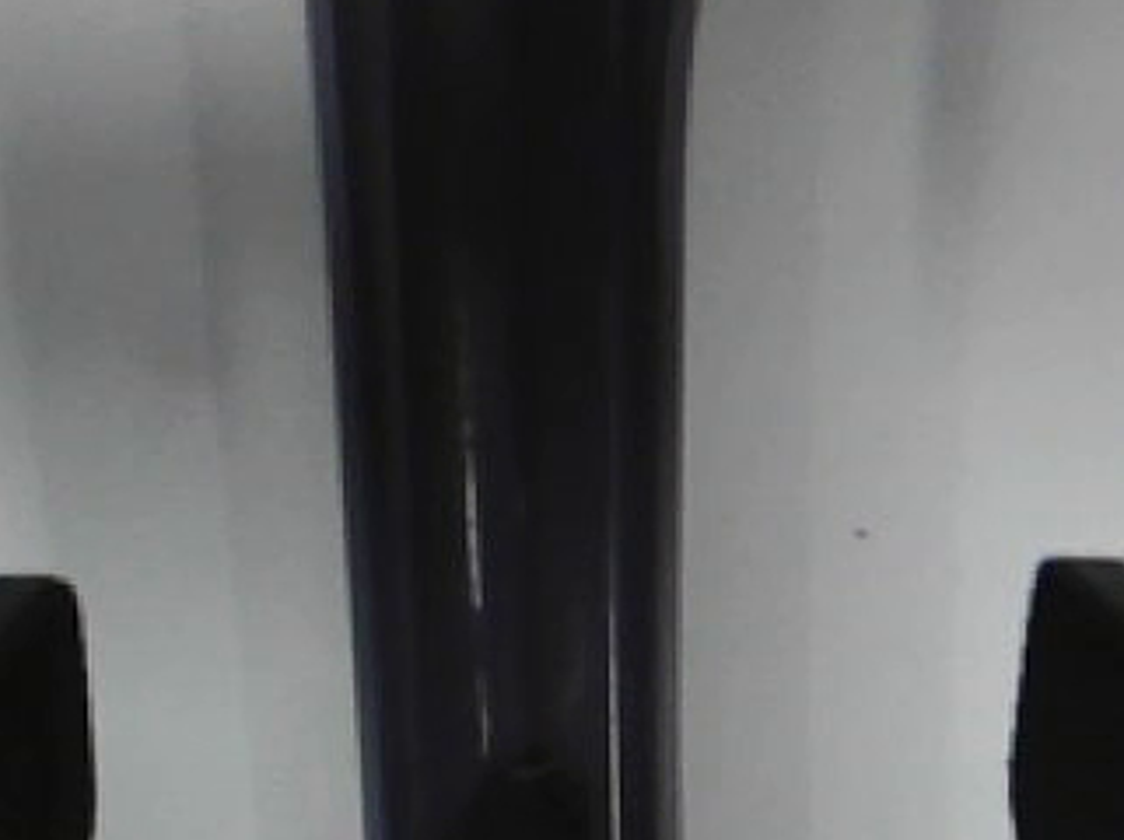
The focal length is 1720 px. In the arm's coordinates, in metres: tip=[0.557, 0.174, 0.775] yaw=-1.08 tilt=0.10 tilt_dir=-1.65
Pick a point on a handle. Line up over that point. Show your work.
Handle: at (488, 176)
Where the gripper would land: (501, 399)
Error right in the image ≈ -0.001 m
Error up in the image ≈ 0.021 m
Image right, in the arm's axes = (cos(yaw), sin(yaw)) = (cos(-1.08), sin(-1.08)) = (0.471, -0.882)
Image up, in the arm's axes = (-sin(yaw), cos(yaw)) = (0.882, 0.471)
Move = error right × image right + error up × image up = -0.001 × (0.471, -0.882) + 0.021 × (0.882, 0.471) = (0.018, 0.011) m
Target = tip + move = (0.557, 0.174) + (0.018, 0.011) = (0.575, 0.185) m
Length of the move = √(0.018² + 0.011²) = 0.021 m
Lined up before the move (within 0.02 m)? 0.021 ≥ 0.02, so no
